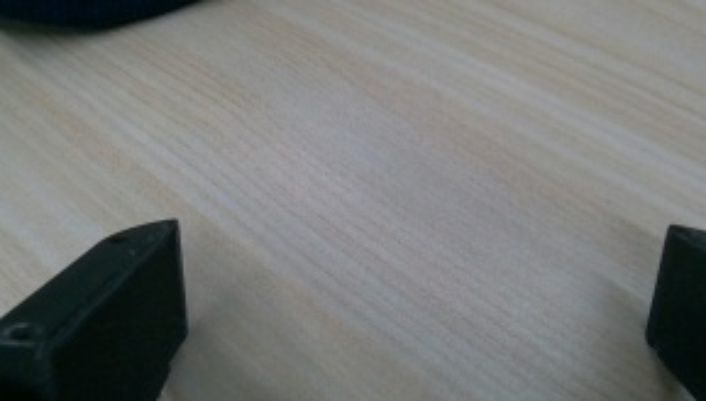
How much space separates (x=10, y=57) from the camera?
5.30 inches

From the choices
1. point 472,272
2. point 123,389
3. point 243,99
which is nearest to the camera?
point 123,389

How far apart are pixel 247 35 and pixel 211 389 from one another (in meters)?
0.09

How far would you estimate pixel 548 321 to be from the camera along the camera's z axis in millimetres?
100

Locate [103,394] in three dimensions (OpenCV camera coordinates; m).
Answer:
(-0.029, 0.022, 0.061)

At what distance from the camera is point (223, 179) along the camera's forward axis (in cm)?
11.6

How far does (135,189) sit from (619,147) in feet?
0.35

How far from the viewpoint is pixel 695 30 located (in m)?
0.14

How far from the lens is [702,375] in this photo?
0.245ft

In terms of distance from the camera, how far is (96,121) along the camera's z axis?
4.90 inches

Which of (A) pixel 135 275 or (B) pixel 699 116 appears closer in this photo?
(A) pixel 135 275

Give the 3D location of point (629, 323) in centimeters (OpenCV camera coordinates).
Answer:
(5.3, 2.4, 9.9)

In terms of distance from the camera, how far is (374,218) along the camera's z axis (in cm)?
11.1

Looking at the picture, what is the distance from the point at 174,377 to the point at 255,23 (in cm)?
8.9

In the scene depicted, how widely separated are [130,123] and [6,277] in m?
0.04

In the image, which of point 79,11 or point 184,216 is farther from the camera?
point 79,11

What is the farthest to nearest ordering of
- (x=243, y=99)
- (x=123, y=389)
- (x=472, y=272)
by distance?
1. (x=243, y=99)
2. (x=472, y=272)
3. (x=123, y=389)

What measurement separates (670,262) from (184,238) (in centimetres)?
8.8

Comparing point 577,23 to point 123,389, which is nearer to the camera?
point 123,389

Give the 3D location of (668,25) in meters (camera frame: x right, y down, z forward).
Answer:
(0.082, -0.045, 0.136)

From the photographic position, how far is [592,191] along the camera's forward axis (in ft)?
0.37

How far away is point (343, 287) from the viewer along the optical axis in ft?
0.34

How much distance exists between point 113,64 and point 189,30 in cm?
2.1
